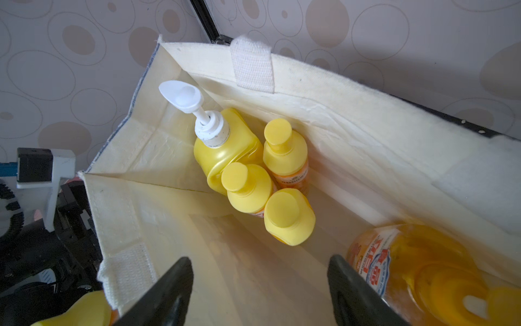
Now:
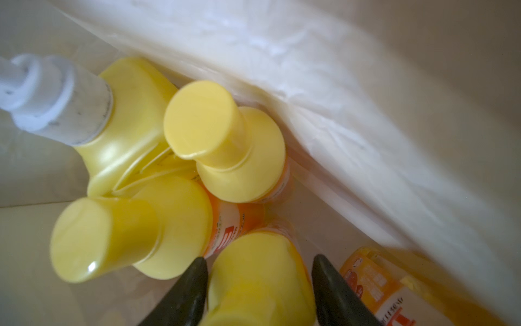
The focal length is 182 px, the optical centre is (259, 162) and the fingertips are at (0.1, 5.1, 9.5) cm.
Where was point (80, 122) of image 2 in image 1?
[222, 136]
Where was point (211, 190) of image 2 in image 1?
[271, 169]
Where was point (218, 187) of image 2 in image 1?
[276, 165]
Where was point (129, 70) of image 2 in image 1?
[231, 114]
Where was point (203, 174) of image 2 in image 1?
[269, 159]
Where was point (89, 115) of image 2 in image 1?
[225, 133]
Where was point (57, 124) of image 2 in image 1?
[216, 136]
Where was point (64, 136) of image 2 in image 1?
[214, 142]
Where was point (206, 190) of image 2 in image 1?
[266, 171]
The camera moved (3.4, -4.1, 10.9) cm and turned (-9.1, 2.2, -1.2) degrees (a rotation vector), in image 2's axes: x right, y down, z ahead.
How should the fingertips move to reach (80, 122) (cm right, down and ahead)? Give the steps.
In image 1: (222, 136)
Lens distortion: small
Without the rotation = (222, 136) rotated by (9.1, -2.2, 1.2) degrees = (214, 104)
Parallax in x = 214 − 80 = 134 px
Pixels from centre = 214 − 259 = -45 px
Depth = (focal length × move right − pixels from centre × move ahead) / parallax = (182 × 3.4 − (-45) × 10.9) / 134 = (618.8 − (-490.5)) / 134 = 1109.3 / 134 = 8.3 cm
Right of the camera = (x − centre x) × depth / focal length = (80 − 259) × 8.3 / 182 = -8.2 cm
Down from the camera = (y − centre y) × depth / focal length = (122 − 162) × 8.3 / 182 = -1.8 cm
Offset = (right, down, depth) − fingertips = (-8.2, -1.8, 8.3) − (0.1, 5.1, 9.5) = (-8.3, -6.9, -1.2) cm
Between the fingers? no
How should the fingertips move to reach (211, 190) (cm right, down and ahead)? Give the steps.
In image 1: (271, 169)
Lens distortion: small
Without the rotation = (271, 169) rotated by (9.1, -2.2, 1.2) degrees = (264, 140)
Parallax in x = 264 − 211 = 53 px
Pixels from centre = 264 − 259 = 5 px
Depth = (focal length × move right − pixels from centre × move ahead) / parallax = (182 × 3.4 − 5 × 10.9) / 53 = (618.8 − 54.5) / 53 = 564.3 / 53 = 10.6 cm
Right of the camera = (x − centre x) × depth / focal length = (211 − 259) × 10.6 / 182 = -2.8 cm
Down from the camera = (y − centre y) × depth / focal length = (190 − 162) × 10.6 / 182 = 1.6 cm
Offset = (right, down, depth) − fingertips = (-2.8, 1.6, 10.6) − (0.1, 5.1, 9.5) = (-2.9, -3.5, 1.1) cm
Between the fingers? no
